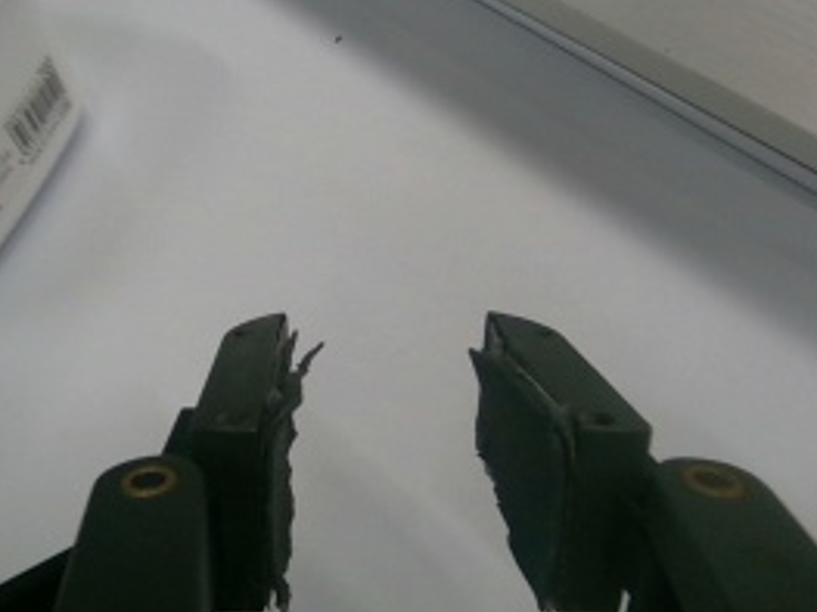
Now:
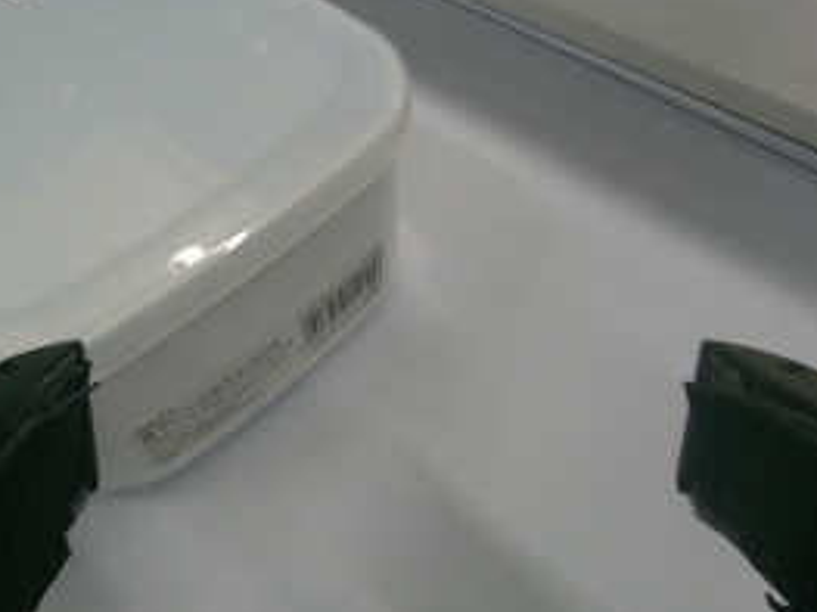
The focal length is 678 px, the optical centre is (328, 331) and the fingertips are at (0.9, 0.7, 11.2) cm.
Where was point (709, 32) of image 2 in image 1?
[669, 12]
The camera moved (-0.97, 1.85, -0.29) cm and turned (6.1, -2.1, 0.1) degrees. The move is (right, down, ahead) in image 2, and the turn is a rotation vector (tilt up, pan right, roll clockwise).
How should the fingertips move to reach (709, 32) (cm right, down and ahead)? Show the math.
Same point in image 1: (669, 12)
Lens distortion: small
With the camera's turn undone = (669, 12) rotated by (-6.1, 2.1, -0.1) degrees = (685, 91)
Shift in y = 91 - 32 = 59 px
Pixels from centre = 91 - 331 = -240 px
Depth = (focal length × move down - pixels from centre × move ahead) / shift = (678 × 1.85 - (-240) × (-0.29)) / 59 = (1254.3 - 69.6) / 59 = 1184.7 / 59 = 20.1 cm
Right of the camera ≈ 11.5 cm
Down from the camera ≈ -8.9 cm
From the fingertips = (right, down, depth) - fingertips = (11.5, -8.9, 20.1) - (0.9, 0.7, 11.2) = (10.6, -9.6, 8.9) cm
Would closing now pinch that exact spot? no
